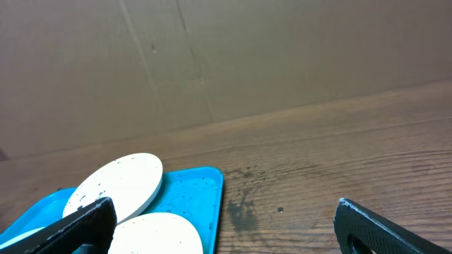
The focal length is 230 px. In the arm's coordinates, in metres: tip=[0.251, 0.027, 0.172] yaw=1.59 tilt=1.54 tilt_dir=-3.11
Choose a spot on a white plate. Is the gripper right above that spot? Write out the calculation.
White plate: pixel (126, 180)
Where the gripper would land: below the image
Gap right in the image ≈ -0.253 m
Gap up in the image ≈ 0.293 m
Image right, in the arm's axes = (cos(yaw), sin(yaw)) = (cos(1.59), sin(1.59)) = (-0.019, 1.000)
Image up, in the arm's axes = (-sin(yaw), cos(yaw)) = (-1.000, -0.019)
Move = gap right × image right + gap up × image up = -0.253 × (-0.019, 1.000) + 0.293 × (-1.000, -0.019) = (-0.288, -0.259) m
New position = tip + move = (0.251, 0.027) + (-0.288, -0.259) = (-0.037, -0.232) m
Distance to move = √((-0.288)² + (-0.259)²) = 0.387 m
Lined up (within 0.02 m)? 0.387 ≥ 0.02, so no
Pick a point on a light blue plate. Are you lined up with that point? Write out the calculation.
Light blue plate: pixel (188, 196)
Where the gripper would land: below the image
Gap right in the image ≈ -0.112 m
Gap up in the image ≈ 0.222 m
Image right, in the arm's axes = (cos(yaw), sin(yaw)) = (cos(1.59), sin(1.59)) = (-0.019, 1.000)
Image up, in the arm's axes = (-sin(yaw), cos(yaw)) = (-1.000, -0.019)
Move = gap right × image right + gap up × image up = -0.112 × (-0.019, 1.000) + 0.222 × (-1.000, -0.019) = (-0.220, -0.116) m
New position = tip + move = (0.251, 0.027) + (-0.220, -0.116) = (0.031, -0.089) m
Distance to move = √((-0.220)² + (-0.116)²) = 0.249 m
Lined up (within 0.02 m)? 0.249 ≥ 0.02, so no
